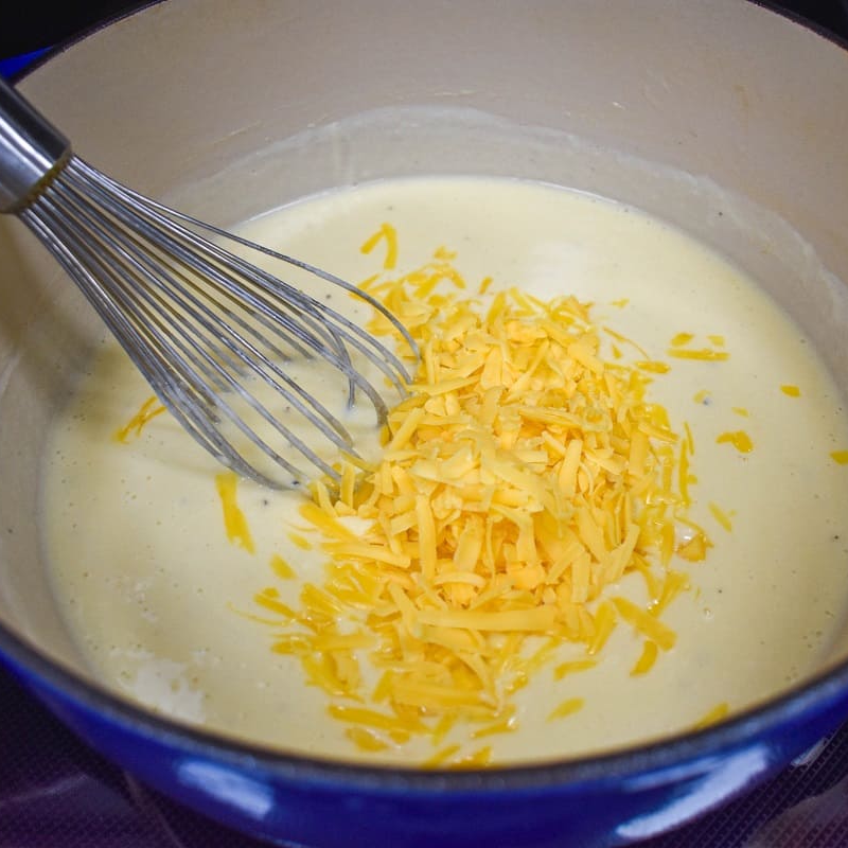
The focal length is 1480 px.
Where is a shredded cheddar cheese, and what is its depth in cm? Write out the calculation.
Location: (490, 515)
Opposite edges: (383, 747), (589, 305)
Span in pixels = √((589 − 383)² + (747 − 305)²) = 488 px
Real span ≈ 11.2 cm
Distance = focal length × real span ÷ span in pixels = 1480 × 11.2 ÷ 488 = 34.0 cm
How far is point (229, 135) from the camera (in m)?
0.416
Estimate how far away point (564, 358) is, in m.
0.377
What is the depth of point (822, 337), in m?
0.407
